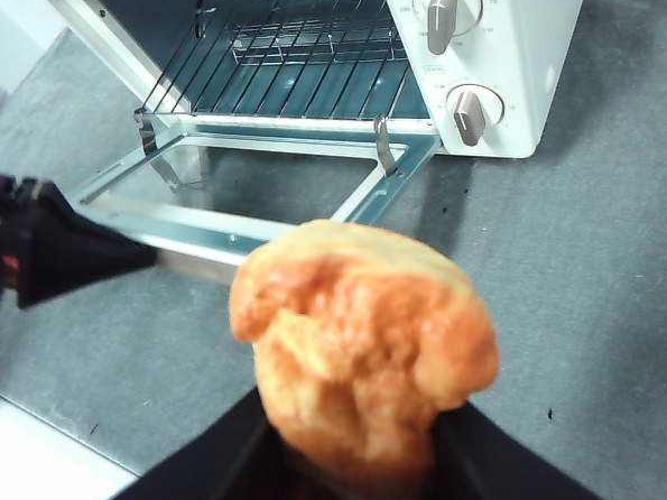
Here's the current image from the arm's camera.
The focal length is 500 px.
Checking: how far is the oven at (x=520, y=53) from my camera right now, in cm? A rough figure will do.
~27 centimeters.
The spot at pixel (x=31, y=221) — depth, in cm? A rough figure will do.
~30 centimeters.
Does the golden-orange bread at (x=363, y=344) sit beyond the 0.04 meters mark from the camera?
Yes.
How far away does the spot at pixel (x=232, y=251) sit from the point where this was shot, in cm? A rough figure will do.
~29 centimeters.
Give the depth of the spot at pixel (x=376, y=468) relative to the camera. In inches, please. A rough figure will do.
~3 inches.
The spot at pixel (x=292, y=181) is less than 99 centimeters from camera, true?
Yes.
